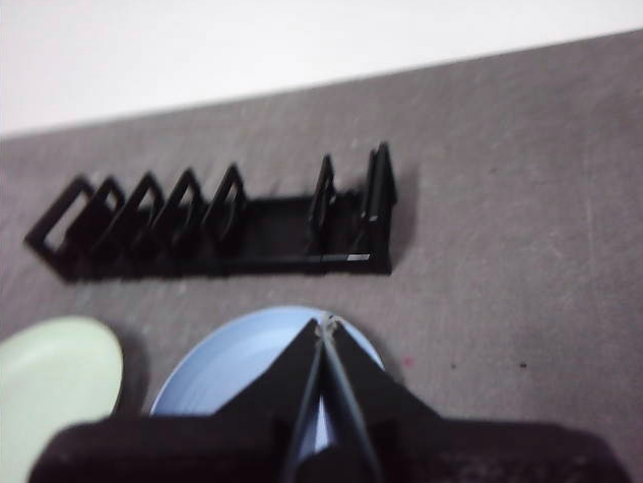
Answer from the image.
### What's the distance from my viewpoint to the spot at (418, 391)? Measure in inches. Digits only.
14.2

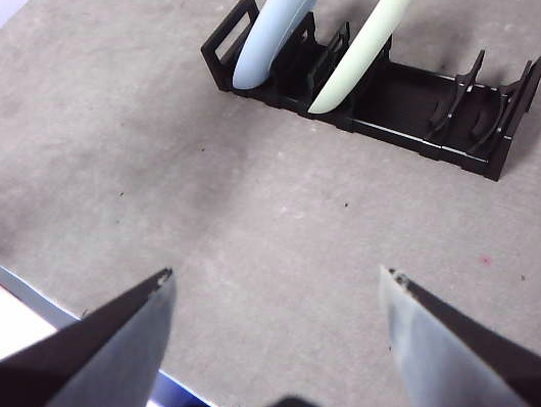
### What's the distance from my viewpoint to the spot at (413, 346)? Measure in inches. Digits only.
4.3

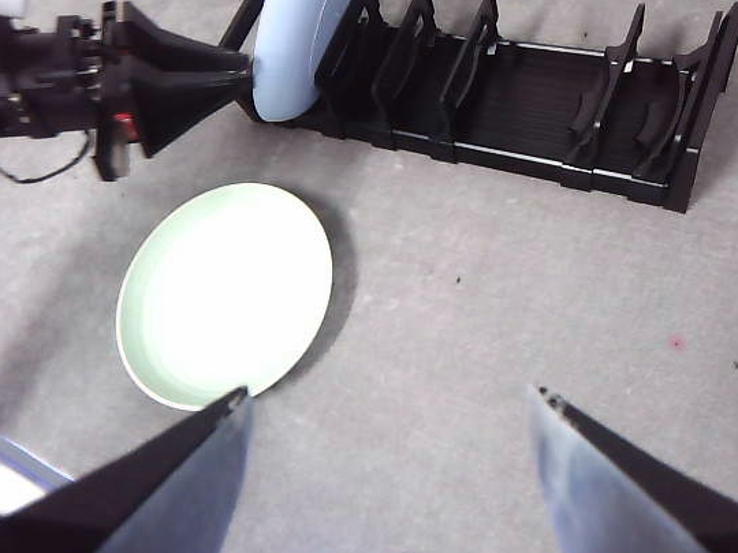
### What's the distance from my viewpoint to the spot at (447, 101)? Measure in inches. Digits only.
17.9

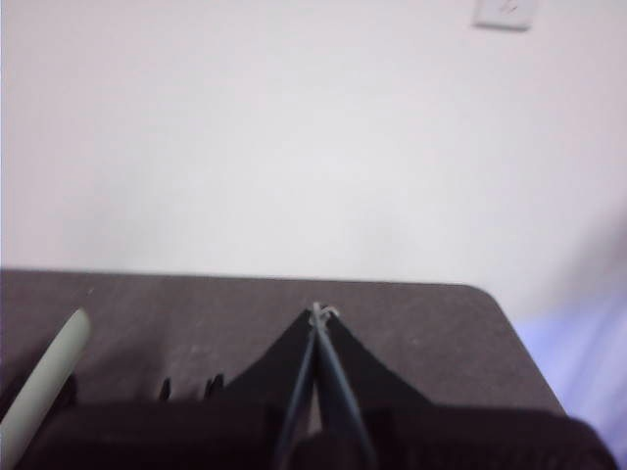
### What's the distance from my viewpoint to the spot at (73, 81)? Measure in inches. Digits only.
26.3

